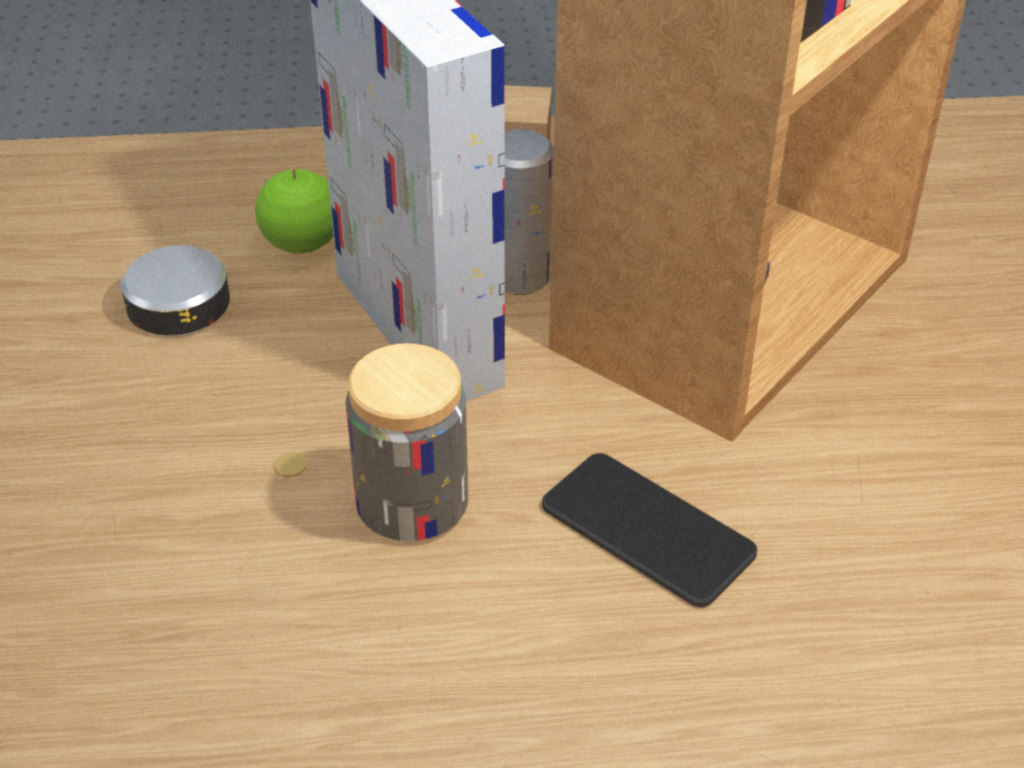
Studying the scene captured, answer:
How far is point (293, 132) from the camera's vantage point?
1.425m

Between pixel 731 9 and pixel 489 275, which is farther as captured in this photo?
pixel 489 275

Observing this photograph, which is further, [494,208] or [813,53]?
[494,208]

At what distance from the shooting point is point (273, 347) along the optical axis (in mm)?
1191

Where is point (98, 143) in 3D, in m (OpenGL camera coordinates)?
(-0.395, 0.230, -1.410)

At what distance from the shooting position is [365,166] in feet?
3.615

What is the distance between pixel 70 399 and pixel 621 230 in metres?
0.446

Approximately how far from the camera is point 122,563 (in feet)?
3.355

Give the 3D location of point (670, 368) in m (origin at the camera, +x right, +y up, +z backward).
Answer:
(0.119, 0.012, -1.111)

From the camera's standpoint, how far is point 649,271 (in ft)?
3.505

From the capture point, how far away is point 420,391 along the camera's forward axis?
97.2 centimetres

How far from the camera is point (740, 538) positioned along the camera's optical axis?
1.030m

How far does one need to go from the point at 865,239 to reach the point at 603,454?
348mm

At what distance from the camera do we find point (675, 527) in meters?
1.037

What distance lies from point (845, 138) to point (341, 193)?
420 mm

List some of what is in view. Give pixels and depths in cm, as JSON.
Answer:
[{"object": "box", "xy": [418, 174], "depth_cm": 101.0}]

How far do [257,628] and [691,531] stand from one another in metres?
0.305

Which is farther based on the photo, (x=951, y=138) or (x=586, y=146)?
(x=951, y=138)
